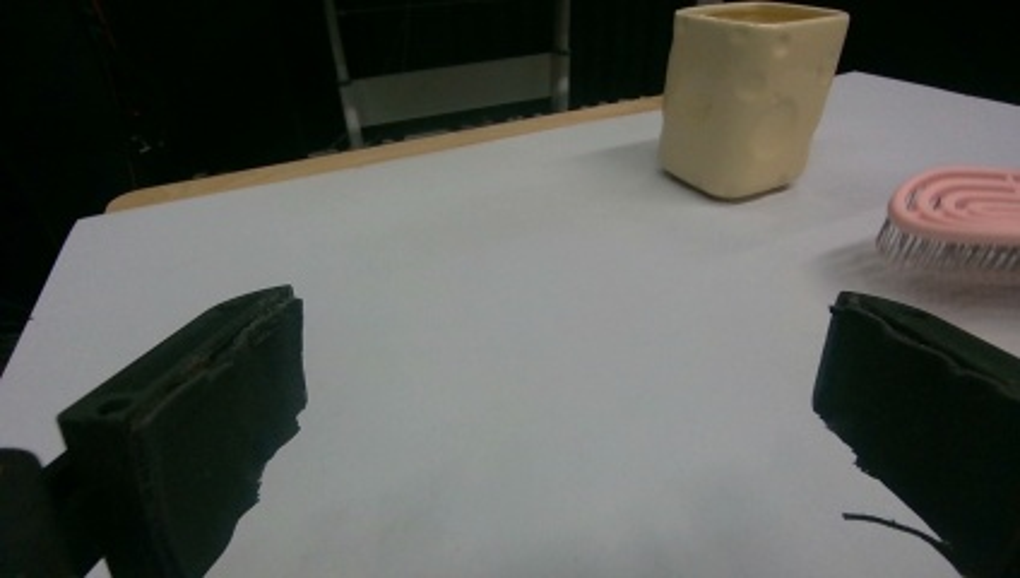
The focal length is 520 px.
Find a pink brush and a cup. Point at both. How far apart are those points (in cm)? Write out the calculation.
Pink brush: pixel (951, 229), depth ~ 24.2 cm
Cup: pixel (756, 51), depth ~ 29.7 cm
Difference in the image plane ~ 12.6 cm
Depth difference = 29.7 - 24.2 = 5.5 cm
Straight-line distance = sqrt(difference in the image plane**2 + depth difference**2) = sqrt(12.6**2 + 5.5**2) = 13.7 cm
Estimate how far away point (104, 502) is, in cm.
5.6
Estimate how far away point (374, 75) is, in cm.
169.6
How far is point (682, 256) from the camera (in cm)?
30.4
